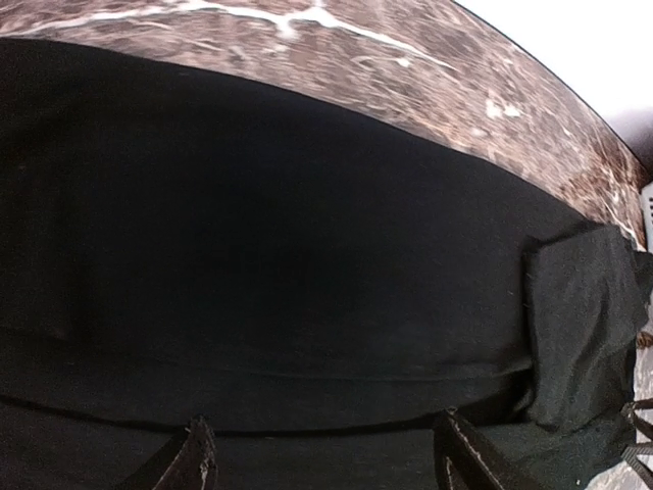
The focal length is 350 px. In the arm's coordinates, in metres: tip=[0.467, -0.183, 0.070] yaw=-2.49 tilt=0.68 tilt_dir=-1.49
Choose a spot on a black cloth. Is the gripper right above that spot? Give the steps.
Black cloth: at (241, 252)
Where the gripper would land: (275, 388)
Error right in the picture ≈ -0.014 m
Error up in the picture ≈ 0.059 m
Picture right, in the arm's axes = (cos(yaw), sin(yaw)) = (cos(-2.49), sin(-2.49)) = (-0.795, -0.606)
Picture up, in the arm's axes = (-sin(yaw), cos(yaw)) = (0.606, -0.795)
Move = error right · picture right + error up · picture up = -0.014 · (-0.795, -0.606) + 0.059 · (0.606, -0.795) = (0.047, -0.038) m
Target = tip + move = (0.467, -0.183) + (0.047, -0.038) = (0.514, -0.221) m
Distance to move = √(0.047² + (-0.038)²) = 0.060 m
Lined up (within 0.02 m)? 0.060 ≥ 0.02, so no
